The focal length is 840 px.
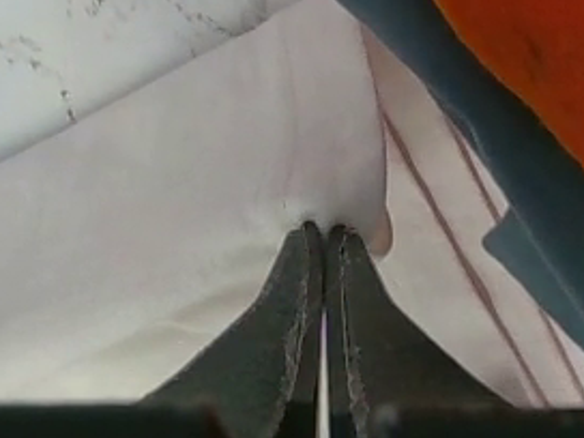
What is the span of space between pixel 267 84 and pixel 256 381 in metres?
0.139

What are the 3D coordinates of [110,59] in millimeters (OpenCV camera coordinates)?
(-50, -45, 234)

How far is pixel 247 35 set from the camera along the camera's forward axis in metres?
0.219

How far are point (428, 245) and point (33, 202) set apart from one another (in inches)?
4.60

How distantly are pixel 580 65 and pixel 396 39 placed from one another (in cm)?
2.9

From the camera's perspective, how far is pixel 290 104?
211 millimetres

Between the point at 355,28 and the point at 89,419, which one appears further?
the point at 355,28

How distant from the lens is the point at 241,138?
8.65 inches

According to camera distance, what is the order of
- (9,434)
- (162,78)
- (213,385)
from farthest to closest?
(162,78)
(213,385)
(9,434)

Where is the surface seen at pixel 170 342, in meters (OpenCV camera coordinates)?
(-0.035, 0.035, 0.253)

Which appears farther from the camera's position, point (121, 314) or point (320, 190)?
point (121, 314)

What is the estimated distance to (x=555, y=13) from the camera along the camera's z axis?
0.088 meters

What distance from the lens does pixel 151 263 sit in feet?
0.790

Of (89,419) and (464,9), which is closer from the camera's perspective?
(89,419)

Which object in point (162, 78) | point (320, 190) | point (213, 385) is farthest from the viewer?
point (162, 78)

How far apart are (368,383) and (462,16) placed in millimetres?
41

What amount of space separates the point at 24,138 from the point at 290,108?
0.088 m

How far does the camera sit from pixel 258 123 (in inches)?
8.52

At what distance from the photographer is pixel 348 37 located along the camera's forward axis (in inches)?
8.02

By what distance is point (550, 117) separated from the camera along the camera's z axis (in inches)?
3.80

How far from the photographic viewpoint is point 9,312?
0.861ft

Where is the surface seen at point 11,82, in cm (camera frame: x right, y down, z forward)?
(-8.1, -4.0, 24.5)

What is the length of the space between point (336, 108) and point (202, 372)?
123 mm
